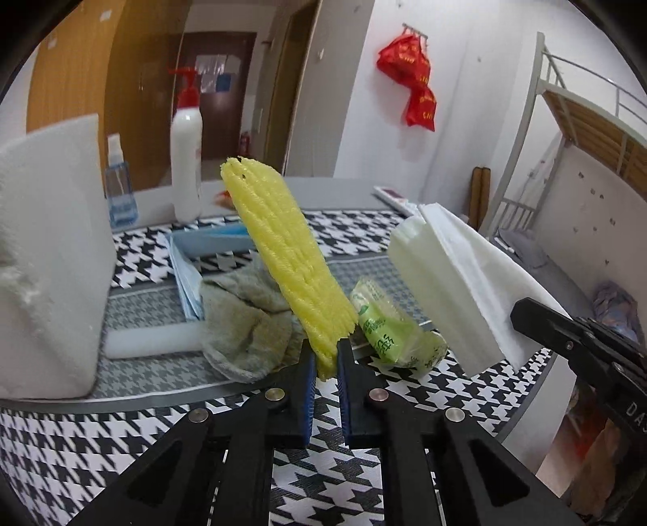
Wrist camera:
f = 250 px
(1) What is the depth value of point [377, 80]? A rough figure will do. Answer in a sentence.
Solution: Along the camera's viewing axis, point [377, 80] is 99 cm out.
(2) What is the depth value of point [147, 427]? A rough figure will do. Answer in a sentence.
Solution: Along the camera's viewing axis, point [147, 427] is 10 cm out.
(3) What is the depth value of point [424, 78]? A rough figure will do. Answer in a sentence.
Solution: Along the camera's viewing axis, point [424, 78] is 95 cm out.
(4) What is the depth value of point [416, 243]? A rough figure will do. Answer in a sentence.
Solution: Along the camera's viewing axis, point [416, 243] is 15 cm out.
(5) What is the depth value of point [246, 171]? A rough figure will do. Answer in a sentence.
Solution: Along the camera's viewing axis, point [246, 171] is 10 cm out.
